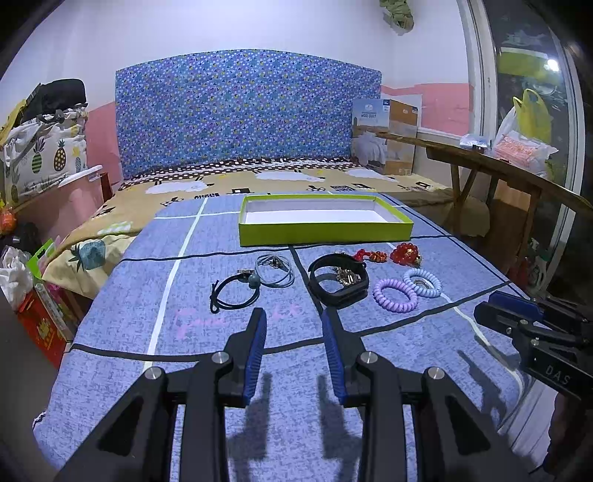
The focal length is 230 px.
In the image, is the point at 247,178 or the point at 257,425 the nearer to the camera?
the point at 257,425

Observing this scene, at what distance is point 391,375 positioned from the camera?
66mm

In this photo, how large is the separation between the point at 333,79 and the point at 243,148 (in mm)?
846

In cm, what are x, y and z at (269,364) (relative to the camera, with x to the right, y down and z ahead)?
(-1.8, 8.2, 15.6)

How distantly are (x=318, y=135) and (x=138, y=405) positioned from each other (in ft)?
5.622

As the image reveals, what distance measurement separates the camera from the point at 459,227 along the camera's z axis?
878 mm

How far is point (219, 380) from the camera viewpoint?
68mm

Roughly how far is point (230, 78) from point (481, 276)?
1597mm

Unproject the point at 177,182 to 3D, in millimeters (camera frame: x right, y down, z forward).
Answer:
(-580, -359, 999)

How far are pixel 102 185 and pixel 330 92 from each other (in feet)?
5.343

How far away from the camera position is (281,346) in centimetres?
17.3

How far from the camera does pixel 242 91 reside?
1.178m

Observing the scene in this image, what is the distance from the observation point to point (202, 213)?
17.21 inches

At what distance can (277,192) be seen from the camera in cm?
84.3

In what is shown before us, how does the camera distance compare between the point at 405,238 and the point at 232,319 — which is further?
the point at 405,238

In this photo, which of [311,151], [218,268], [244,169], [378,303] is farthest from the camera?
[311,151]

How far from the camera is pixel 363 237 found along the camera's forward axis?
1.099ft

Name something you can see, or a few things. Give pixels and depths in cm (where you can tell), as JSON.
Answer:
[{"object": "black band", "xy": [339, 280]}, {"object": "blue checked bedspread", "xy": [287, 408], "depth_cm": 12.6}, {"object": "grey hair tie", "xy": [275, 273]}, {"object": "black hair tie", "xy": [232, 291]}]
